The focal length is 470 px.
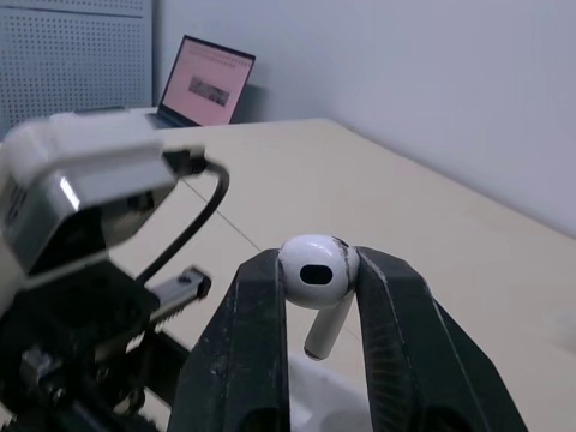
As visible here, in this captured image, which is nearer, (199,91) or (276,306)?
(276,306)

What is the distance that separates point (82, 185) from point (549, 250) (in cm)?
57.2

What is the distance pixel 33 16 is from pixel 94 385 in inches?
43.19

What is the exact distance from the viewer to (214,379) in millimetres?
63

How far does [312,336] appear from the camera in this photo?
114mm

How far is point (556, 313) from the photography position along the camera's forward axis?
1.432 ft

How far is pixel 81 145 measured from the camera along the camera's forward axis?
12.2cm

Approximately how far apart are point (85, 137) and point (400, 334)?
3.89 inches

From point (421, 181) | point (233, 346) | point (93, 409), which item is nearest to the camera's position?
point (233, 346)

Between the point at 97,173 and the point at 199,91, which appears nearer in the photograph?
the point at 97,173

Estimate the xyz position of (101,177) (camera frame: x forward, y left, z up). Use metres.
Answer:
(0.126, 0.050, 0.011)

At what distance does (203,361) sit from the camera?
6.6cm

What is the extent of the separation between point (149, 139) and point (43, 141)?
30 millimetres

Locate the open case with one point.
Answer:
[337,407]

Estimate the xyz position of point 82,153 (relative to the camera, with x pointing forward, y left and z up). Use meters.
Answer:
(0.121, 0.054, 0.016)

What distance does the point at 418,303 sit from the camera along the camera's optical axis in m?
0.07

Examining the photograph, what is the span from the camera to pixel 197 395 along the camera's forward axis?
0.06 metres

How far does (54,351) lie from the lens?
13.8cm

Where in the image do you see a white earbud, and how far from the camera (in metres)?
(316,275), 0.096 metres
